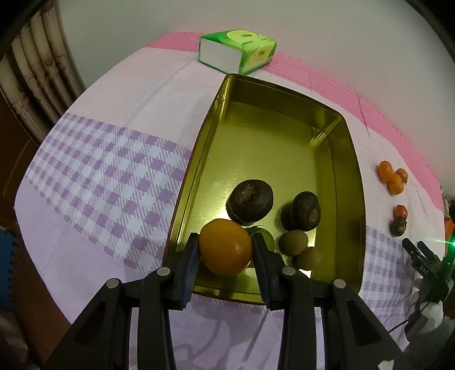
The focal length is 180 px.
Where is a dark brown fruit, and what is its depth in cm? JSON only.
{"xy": [250, 202], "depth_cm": 14.8}
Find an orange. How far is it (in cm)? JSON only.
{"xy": [225, 243], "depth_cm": 10.7}
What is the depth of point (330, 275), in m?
0.157
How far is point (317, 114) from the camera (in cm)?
20.9
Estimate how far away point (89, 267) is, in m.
0.126
